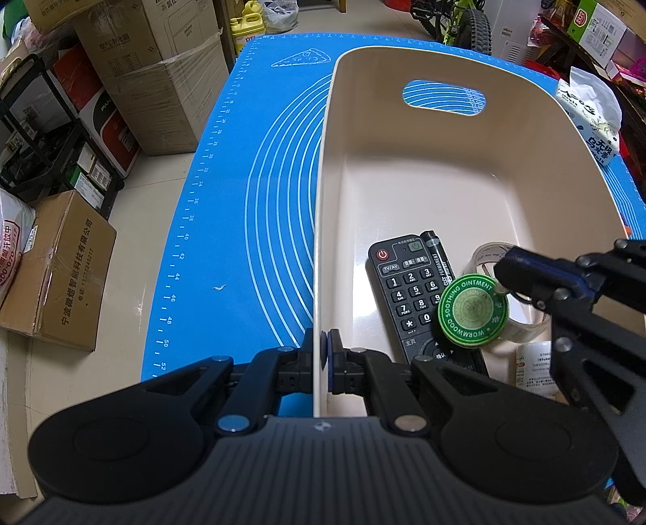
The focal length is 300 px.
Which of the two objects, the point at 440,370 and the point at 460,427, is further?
the point at 440,370

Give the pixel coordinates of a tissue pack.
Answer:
[588, 122]

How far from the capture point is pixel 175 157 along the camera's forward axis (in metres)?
0.90

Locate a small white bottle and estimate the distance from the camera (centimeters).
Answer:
(532,365), 18.0 centimeters

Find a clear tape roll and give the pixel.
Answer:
(525, 319)

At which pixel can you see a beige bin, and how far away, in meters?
(444,162), 0.285 meters

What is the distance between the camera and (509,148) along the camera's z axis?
25.0 centimetres

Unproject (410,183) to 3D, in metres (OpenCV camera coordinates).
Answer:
(0.083, -0.079, 0.279)

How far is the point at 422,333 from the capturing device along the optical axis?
20.4 centimetres

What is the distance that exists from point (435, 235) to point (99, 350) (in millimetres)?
871

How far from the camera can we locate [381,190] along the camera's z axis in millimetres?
275

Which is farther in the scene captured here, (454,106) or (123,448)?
(454,106)

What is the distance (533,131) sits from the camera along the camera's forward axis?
0.700 feet

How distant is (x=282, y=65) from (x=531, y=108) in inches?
13.42

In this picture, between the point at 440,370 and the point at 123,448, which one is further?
the point at 440,370

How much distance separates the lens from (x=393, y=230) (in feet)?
0.85

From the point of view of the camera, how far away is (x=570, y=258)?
0.610 feet

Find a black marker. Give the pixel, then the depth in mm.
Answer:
(437,254), 230 mm

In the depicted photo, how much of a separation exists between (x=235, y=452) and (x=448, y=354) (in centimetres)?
18.2

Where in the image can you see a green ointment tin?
[472,310]

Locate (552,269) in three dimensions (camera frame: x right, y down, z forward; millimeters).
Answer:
(106, 3, 112)

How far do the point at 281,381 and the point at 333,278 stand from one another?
13.6 cm

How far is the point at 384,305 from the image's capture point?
0.23 meters
